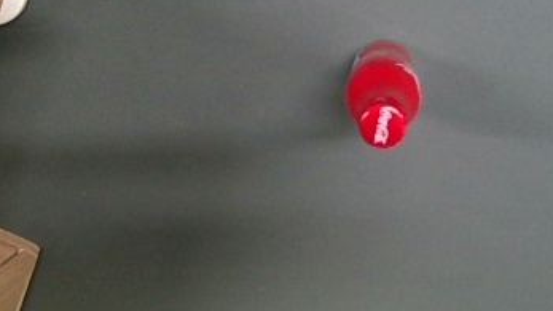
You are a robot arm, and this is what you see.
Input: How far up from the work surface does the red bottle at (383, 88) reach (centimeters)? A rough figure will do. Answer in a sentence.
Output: The red bottle at (383, 88) rises 19 centimetres from the work surface.
